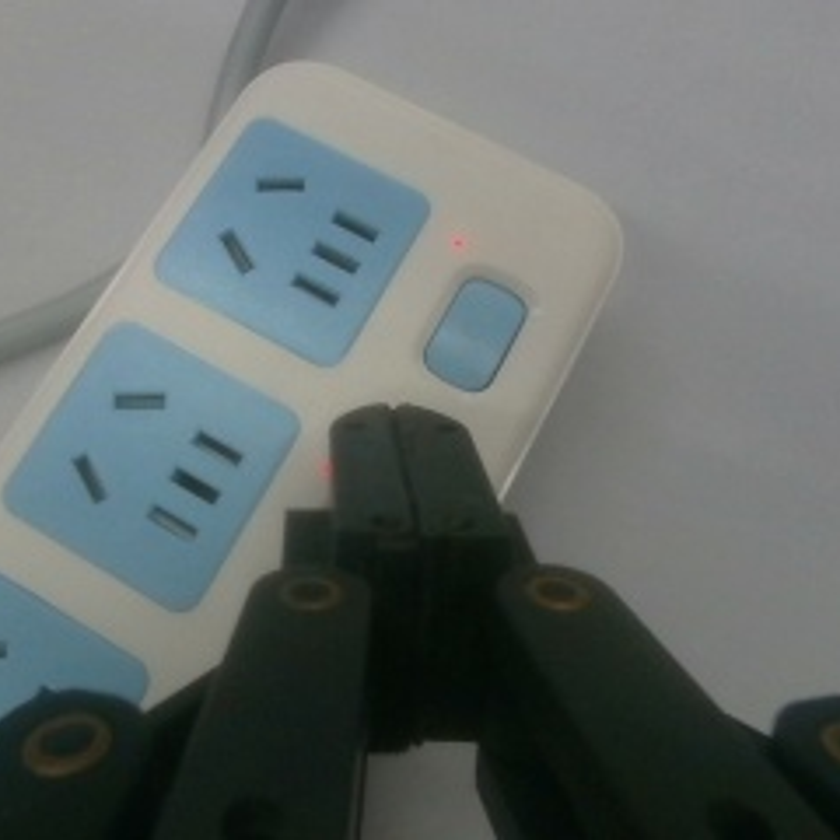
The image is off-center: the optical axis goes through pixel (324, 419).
Assuming the axes x right, y down, z forward, what is the location of the small red light in metres relative to the camera? Answer: (0.021, -0.028, 0.121)
Report the vector from the camera to the power strip as three numbers in metres, with axes x right, y down, z forward. Answer: (-0.034, -0.012, 0.117)
What are the camera-frame x, y, z coordinates of the blue rocker switch, in metres? The axes are x right, y down, z forward. Answer: (0.023, -0.014, 0.117)
